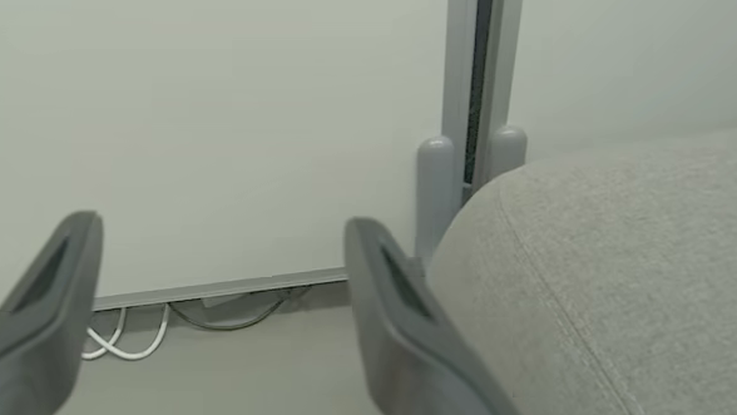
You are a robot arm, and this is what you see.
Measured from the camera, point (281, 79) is 62.1 cm away.
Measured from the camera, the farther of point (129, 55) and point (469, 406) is point (129, 55).
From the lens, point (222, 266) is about 72.6 cm away.
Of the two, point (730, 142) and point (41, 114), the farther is point (41, 114).
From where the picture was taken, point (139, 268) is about 69.9 cm away.
